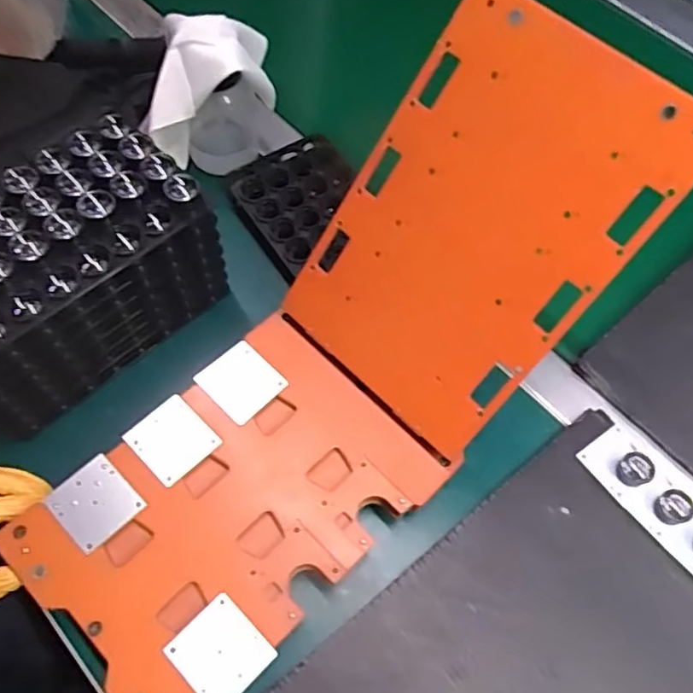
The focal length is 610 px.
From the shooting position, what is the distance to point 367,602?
383 millimetres

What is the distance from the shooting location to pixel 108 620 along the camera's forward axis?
34.1 cm

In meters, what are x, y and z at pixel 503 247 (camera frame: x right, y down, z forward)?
(0.092, -0.057, 0.358)

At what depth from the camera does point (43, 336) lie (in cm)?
36.9

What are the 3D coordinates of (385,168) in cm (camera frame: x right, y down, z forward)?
(2.4, -11.1, 38.4)

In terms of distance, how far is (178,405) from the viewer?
40.6 centimetres

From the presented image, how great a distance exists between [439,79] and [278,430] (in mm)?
239

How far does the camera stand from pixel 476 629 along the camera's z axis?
376 millimetres

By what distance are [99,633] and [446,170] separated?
1.102 ft

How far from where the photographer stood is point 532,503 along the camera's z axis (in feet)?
1.370

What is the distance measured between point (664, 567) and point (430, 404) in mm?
194

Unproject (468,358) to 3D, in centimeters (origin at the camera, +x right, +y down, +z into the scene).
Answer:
(7.5, 0.8, 37.3)

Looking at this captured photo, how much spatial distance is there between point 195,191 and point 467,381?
0.208 m

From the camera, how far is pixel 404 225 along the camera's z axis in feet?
1.254

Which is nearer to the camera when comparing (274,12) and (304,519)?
(304,519)

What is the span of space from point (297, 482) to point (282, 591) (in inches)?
2.63

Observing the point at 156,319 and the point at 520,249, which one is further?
the point at 156,319

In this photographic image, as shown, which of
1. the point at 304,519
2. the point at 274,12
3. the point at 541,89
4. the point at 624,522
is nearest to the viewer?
the point at 541,89

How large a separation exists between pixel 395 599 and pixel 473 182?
264 millimetres

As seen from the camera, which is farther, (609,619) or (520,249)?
(609,619)

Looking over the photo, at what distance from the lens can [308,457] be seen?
0.396m

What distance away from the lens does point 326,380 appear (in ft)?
1.375

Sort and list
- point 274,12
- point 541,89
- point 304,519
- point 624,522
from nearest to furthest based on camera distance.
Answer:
point 541,89 < point 304,519 < point 624,522 < point 274,12
